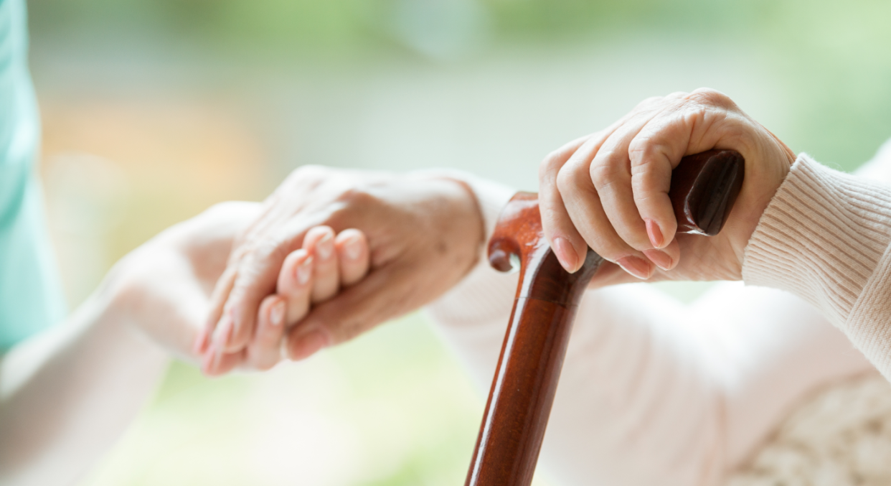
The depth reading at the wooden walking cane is 16 inches.
